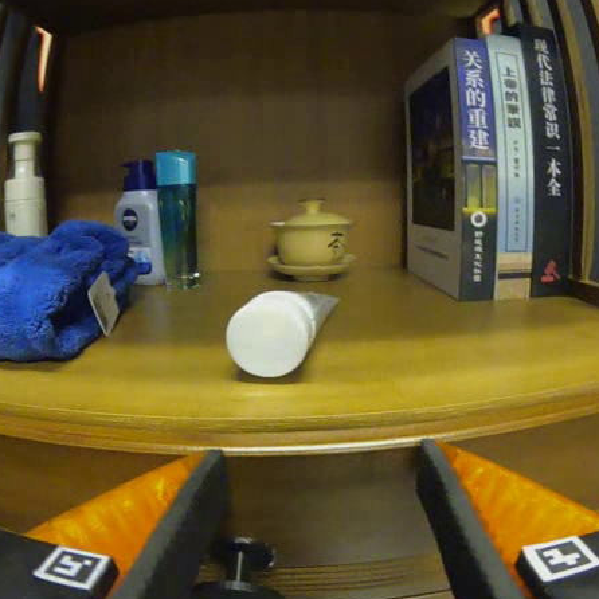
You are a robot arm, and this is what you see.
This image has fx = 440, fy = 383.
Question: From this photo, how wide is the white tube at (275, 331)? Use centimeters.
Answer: 3.6cm.

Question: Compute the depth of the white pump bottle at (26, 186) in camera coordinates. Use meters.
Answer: 0.377m.

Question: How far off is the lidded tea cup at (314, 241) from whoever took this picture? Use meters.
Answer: 0.428m.

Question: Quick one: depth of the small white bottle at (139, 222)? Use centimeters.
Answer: 42.0cm.

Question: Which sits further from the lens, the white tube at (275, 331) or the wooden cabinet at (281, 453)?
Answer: The white tube.

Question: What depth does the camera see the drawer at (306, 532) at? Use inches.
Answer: 5.9in.

